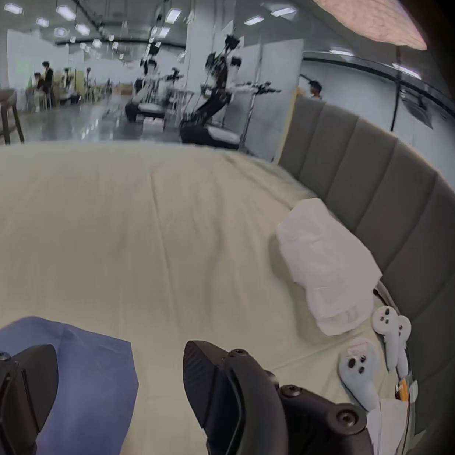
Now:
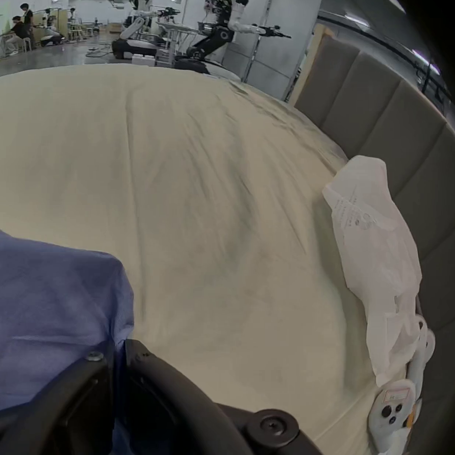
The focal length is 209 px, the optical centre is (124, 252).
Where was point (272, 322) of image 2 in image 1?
[233, 291]
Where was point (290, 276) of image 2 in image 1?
[245, 273]
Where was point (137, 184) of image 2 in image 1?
[163, 231]
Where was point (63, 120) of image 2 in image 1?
[116, 192]
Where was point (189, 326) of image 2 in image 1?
[190, 288]
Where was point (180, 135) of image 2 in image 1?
[185, 204]
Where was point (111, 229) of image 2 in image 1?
[153, 251]
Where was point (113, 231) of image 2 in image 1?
[154, 252]
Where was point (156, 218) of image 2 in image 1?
[173, 247]
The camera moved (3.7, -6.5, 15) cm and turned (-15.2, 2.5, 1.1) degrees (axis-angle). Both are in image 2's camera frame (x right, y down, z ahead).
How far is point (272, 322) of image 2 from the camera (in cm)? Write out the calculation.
In image 1: (233, 291)
Lens distortion: too large to triangulate
Depth ≈ 11.0 cm
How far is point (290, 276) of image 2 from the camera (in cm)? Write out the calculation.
In image 1: (245, 273)
Lens distortion: too large to triangulate
Depth ≈ 12.7 cm
